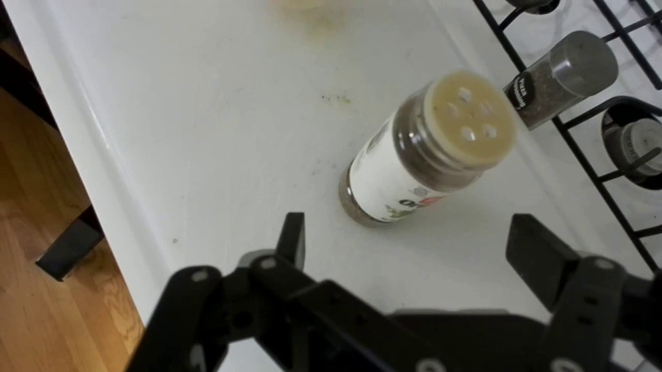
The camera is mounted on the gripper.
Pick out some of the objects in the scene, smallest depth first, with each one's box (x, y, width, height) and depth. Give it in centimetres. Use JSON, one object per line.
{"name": "spice jar", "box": [339, 70, 178, 156], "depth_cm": 13.9}
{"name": "spice jar", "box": [505, 31, 114, 99], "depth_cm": 25.6}

